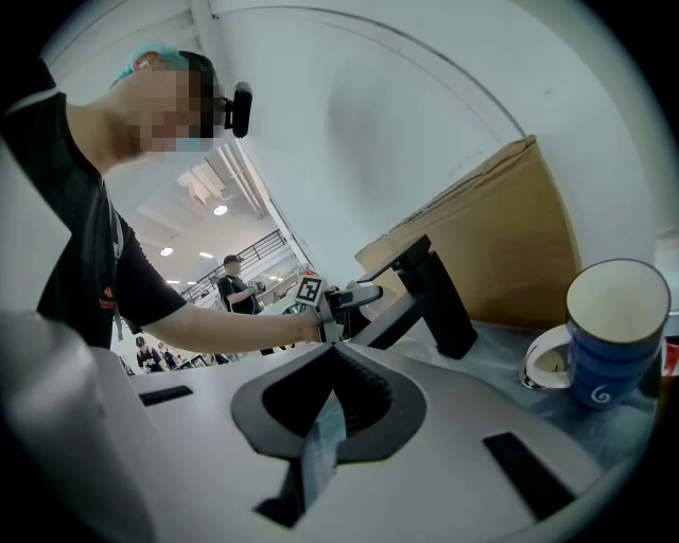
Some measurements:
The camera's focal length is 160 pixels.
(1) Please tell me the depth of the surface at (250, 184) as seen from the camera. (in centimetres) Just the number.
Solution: 481.2
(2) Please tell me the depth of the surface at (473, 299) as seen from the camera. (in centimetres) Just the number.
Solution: 21.1
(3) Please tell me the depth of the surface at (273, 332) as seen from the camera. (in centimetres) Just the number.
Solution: 31.1
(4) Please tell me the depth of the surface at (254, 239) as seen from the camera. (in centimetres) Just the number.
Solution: 657.7
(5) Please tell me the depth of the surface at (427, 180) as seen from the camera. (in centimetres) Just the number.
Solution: 22.8
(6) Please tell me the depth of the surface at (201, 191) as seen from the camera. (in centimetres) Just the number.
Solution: 399.1
